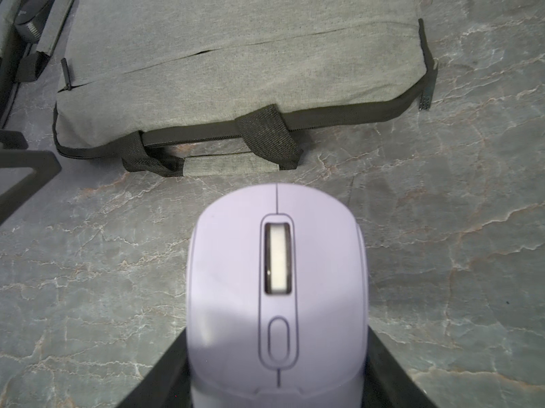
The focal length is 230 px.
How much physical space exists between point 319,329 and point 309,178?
0.152m

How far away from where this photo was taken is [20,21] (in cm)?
37.0

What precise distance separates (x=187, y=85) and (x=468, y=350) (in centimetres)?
28.2

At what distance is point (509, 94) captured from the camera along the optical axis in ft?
0.563

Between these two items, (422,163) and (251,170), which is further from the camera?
(251,170)

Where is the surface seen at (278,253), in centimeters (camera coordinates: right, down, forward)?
(0.2, 1.3, 6.6)

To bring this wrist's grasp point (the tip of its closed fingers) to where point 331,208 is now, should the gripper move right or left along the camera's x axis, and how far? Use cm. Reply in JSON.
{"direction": "right", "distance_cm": 1.8}

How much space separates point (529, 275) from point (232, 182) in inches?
9.03

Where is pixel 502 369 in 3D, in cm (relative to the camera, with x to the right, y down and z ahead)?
(14.6, 9.8, 14.6)

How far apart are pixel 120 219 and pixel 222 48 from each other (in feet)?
0.655

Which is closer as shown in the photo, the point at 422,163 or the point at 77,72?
the point at 422,163

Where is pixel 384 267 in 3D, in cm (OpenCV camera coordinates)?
(8.5, 4.5, 17.4)

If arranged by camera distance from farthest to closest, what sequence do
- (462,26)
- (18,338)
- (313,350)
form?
(18,338) → (462,26) → (313,350)

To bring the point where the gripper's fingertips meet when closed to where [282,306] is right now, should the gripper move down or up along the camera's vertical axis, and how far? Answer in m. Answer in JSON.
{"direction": "up", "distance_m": 0.023}

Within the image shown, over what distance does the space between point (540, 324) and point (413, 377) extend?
84mm

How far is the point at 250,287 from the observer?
6.4cm

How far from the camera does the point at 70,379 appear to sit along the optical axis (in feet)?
0.777

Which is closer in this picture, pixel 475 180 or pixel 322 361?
pixel 322 361

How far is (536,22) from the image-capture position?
0.574 feet

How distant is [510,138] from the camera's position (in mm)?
167

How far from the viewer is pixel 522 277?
15.1 centimetres

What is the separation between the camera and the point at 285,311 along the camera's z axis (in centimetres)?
6.2

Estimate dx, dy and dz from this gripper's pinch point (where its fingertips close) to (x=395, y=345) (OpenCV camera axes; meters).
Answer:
(0.087, 0.045, 0.068)

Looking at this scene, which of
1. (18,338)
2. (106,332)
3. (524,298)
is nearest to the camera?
(524,298)

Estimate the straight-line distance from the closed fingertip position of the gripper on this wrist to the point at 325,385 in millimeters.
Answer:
37

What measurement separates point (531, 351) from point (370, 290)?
9.5 centimetres

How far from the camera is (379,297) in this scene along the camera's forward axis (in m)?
0.172
